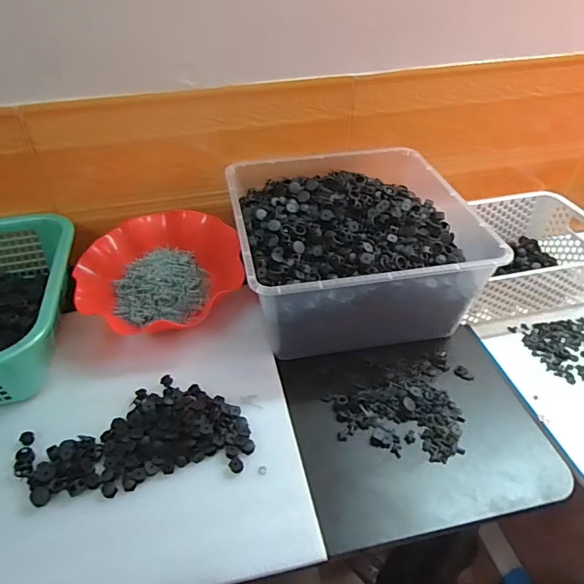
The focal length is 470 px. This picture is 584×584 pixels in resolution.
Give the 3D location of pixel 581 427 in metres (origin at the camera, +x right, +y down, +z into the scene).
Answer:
(0.391, 0.182, 0.661)

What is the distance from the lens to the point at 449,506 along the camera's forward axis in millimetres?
469

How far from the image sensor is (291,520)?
445 mm

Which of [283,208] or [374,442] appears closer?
[374,442]

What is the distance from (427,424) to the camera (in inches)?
20.95

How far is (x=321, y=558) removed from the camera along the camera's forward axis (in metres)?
0.42

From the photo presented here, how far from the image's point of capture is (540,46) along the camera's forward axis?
29.03 inches

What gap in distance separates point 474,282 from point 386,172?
0.26 m

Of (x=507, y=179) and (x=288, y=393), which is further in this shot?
(x=507, y=179)

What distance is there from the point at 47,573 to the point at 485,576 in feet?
3.39

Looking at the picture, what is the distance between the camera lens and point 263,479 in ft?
1.57

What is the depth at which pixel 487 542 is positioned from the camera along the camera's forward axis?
113.7cm

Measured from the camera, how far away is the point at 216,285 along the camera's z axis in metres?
0.69

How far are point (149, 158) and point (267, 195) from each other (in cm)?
19.6

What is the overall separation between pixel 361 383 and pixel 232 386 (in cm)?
15.4

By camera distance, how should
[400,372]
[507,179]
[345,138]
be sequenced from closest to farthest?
[400,372]
[345,138]
[507,179]

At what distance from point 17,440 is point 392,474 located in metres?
0.40

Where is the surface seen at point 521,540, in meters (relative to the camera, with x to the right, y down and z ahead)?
(0.519, 0.564, 1.114)

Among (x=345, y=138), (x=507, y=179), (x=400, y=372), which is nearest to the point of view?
(x=400, y=372)

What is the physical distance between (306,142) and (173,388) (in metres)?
0.42

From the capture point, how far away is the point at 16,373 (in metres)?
0.50

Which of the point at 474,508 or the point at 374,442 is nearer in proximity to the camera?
the point at 474,508

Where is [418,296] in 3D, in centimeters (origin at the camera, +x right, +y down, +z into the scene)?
(14.7, 0.5, 55.6)
